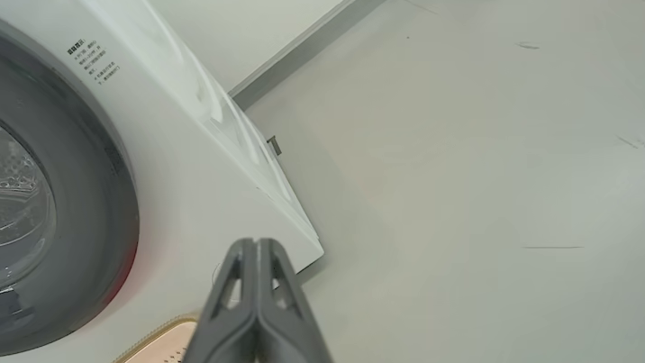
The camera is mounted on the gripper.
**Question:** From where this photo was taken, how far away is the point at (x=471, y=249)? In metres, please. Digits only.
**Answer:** 0.583

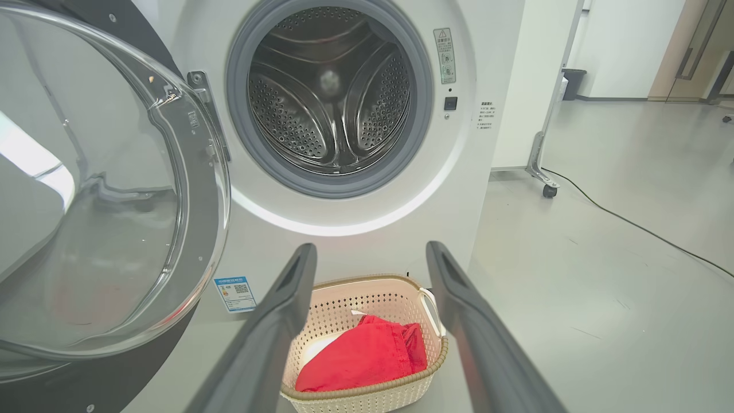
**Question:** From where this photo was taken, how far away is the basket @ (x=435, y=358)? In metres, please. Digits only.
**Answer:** 0.427

